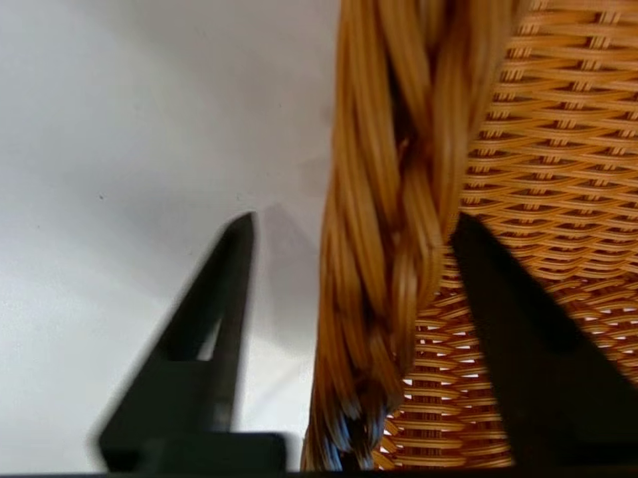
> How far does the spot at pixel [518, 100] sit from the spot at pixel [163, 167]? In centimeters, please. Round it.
It's about 11 cm.
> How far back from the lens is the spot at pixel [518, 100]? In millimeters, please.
Looks like 133 mm.
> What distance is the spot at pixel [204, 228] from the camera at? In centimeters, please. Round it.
The depth is 15 cm.
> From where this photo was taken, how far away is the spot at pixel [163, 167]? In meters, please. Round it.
Depth: 0.14 m.
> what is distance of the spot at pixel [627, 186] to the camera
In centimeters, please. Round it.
Estimated at 16 cm.
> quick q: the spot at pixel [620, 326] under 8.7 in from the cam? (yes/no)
yes
